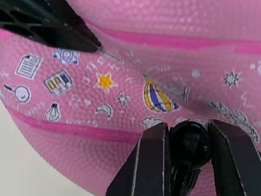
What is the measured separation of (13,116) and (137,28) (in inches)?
2.84

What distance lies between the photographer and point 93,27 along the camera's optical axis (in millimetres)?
86

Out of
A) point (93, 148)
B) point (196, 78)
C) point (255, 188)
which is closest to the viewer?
point (255, 188)

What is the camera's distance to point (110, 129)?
11.2cm

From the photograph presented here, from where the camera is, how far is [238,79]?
0.082 m

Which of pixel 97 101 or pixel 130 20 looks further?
pixel 97 101

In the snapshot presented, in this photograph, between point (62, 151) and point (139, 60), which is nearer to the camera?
point (139, 60)

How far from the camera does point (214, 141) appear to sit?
0.091 meters

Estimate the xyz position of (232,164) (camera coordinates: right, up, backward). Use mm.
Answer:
(27, -17, -67)

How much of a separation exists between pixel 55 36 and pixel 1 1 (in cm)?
1.6

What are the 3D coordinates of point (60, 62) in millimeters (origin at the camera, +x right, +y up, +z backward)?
(-27, 14, -109)

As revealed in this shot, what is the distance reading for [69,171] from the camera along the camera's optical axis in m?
0.121

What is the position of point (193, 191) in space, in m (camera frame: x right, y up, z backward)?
(0.028, -0.041, -0.112)

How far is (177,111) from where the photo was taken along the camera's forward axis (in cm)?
10.6

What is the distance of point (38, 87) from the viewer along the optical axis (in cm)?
11.3

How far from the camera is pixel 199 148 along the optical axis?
0.300ft

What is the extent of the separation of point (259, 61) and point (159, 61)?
31 millimetres

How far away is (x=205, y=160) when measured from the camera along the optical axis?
9.2 centimetres

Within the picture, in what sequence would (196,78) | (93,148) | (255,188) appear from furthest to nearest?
(93,148) > (196,78) > (255,188)

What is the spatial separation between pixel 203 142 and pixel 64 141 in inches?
2.28

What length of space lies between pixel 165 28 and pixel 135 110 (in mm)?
42

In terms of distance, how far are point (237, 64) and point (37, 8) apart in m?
0.061
